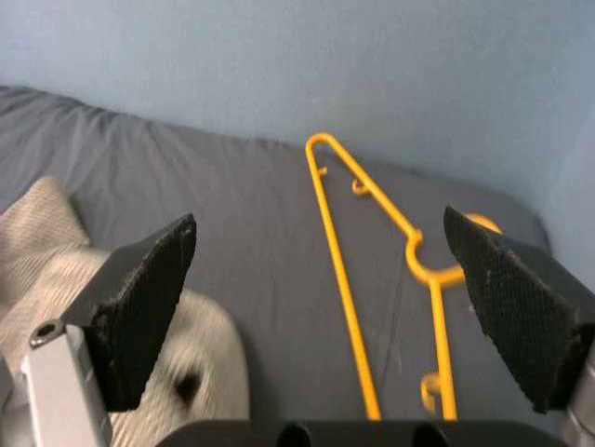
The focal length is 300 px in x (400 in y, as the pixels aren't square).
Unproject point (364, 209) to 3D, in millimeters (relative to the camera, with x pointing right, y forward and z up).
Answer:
(98, 422, 16)

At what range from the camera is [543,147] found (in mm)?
382

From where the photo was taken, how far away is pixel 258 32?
0.460 meters

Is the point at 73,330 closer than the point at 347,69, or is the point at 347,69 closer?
the point at 73,330

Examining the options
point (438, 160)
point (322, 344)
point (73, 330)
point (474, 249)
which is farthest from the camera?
point (438, 160)

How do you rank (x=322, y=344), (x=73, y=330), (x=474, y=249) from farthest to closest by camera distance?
(x=322, y=344)
(x=474, y=249)
(x=73, y=330)

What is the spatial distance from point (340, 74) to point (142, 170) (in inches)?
14.20

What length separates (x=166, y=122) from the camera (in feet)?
2.187

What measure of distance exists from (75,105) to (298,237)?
2.293 ft

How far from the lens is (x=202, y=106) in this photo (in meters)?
0.598

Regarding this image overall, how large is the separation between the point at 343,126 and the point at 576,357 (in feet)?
1.462

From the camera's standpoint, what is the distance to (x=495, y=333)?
96 millimetres

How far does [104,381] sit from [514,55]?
446 millimetres

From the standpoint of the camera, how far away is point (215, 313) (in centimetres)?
32.4

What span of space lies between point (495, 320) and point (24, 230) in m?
0.490

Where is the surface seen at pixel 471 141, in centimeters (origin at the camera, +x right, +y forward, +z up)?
(25.1, 42.3, 8.9)

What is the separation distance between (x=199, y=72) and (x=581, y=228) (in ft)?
1.891

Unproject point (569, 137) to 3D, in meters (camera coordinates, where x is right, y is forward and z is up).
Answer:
(0.325, 0.352, 0.078)

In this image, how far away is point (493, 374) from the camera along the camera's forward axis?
0.297m

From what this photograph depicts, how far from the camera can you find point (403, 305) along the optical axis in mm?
340

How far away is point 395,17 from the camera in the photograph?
0.375 m
